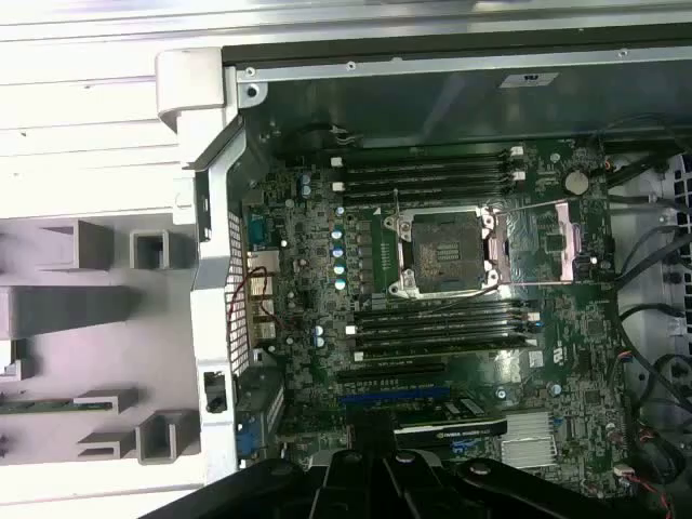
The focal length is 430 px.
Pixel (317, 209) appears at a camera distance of 36.0 centimeters.
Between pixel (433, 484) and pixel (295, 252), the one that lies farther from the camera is pixel (295, 252).
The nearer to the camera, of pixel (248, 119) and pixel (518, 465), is pixel (248, 119).
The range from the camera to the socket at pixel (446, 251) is 35.8 centimeters.
